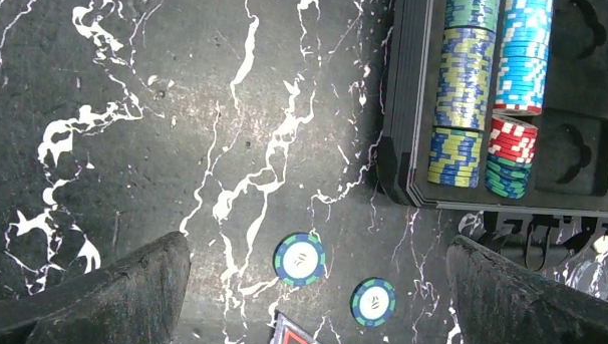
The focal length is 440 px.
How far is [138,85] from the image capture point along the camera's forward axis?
27.6 centimetres

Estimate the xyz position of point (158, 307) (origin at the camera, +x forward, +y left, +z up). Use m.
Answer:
(0.121, 0.041, -0.038)

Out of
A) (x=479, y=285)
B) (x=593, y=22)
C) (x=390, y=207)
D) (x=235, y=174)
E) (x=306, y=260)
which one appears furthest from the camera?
(x=593, y=22)

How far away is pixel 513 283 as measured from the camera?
0.095 m

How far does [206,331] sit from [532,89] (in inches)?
11.27

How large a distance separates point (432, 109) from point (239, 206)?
0.149 m

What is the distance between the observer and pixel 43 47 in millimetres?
257

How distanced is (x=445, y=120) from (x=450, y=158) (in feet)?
0.085

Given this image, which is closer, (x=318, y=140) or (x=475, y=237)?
(x=318, y=140)

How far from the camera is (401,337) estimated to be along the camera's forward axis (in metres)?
0.359

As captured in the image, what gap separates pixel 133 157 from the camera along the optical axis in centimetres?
27.7

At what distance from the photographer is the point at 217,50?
29.2 centimetres

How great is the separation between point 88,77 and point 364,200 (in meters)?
0.206

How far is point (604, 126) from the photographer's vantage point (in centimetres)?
37.3

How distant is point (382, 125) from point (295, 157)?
77 mm

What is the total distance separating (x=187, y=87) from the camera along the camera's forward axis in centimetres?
28.6

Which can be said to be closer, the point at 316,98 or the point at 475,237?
the point at 316,98

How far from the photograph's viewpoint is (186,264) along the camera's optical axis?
0.149 m

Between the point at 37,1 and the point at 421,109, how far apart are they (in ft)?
0.789

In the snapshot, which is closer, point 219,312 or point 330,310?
point 219,312

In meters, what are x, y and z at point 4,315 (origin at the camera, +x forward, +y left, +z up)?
(0.079, 0.054, -0.026)

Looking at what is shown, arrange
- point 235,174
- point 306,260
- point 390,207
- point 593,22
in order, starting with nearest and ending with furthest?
point 235,174, point 306,260, point 390,207, point 593,22

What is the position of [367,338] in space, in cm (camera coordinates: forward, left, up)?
(34.7, -5.2, -13.6)
